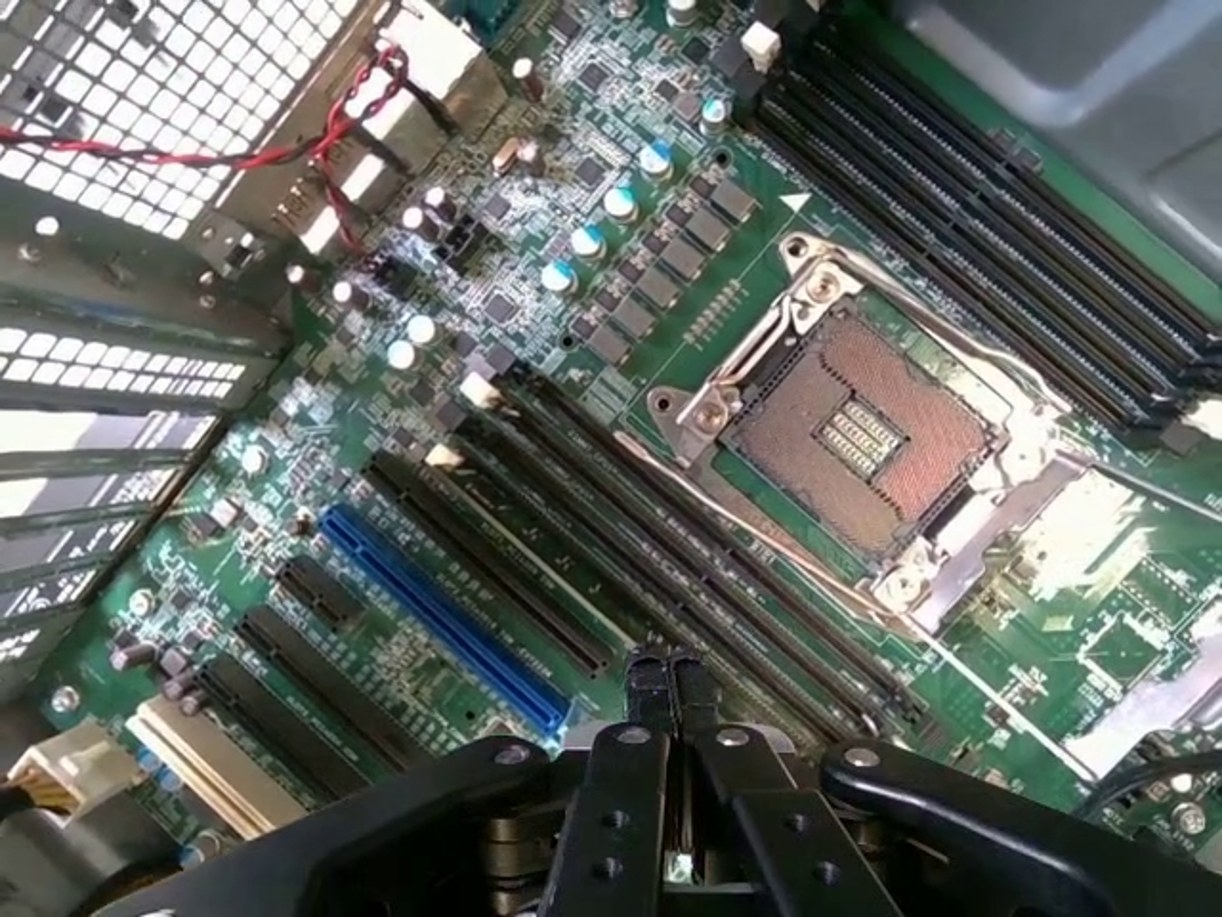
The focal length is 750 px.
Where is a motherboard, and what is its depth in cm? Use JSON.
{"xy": [787, 373], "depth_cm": 20.5}
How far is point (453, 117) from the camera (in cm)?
19.7
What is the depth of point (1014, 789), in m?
0.20
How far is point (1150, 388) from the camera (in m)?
0.19
